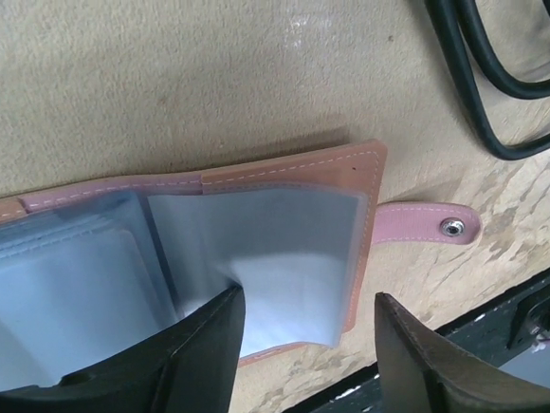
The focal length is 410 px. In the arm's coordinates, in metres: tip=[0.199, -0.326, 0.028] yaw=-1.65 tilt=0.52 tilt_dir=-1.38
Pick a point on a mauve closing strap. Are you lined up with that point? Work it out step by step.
Mauve closing strap: at (408, 222)
Spot straight below the gripper: (299, 286)
Error right in the image ≈ 0.059 m
Error up in the image ≈ 0.000 m
Image right, in the arm's axes = (cos(yaw), sin(yaw)) = (cos(-1.65), sin(-1.65)) = (-0.079, -0.997)
Image up, in the arm's axes = (-sin(yaw), cos(yaw)) = (0.997, -0.079)
Move = error right * image right + error up * image up = 0.059 * (-0.079, -0.997) + 0.000 * (0.997, -0.079) = (-0.005, -0.059) m
Target = tip + move = (0.199, -0.326) + (-0.005, -0.059) = (0.194, -0.385) m
Distance to move = sqrt((-0.005)^2 + (-0.059)^2) = 0.059 m
Lined up (within 0.02 m)? 0.059 >= 0.02, so no
